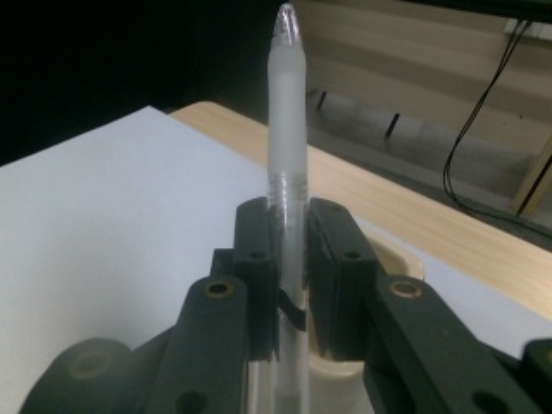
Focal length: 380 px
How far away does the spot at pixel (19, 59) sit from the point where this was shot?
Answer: 73.4 cm
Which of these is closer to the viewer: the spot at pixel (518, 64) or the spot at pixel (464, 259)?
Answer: the spot at pixel (464, 259)
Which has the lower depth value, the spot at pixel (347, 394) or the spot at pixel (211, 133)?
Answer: the spot at pixel (347, 394)
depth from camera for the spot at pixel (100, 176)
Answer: 40.2 cm
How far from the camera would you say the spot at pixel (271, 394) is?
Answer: 8.4 cm
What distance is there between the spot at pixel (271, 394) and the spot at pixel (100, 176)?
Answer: 38.0 cm
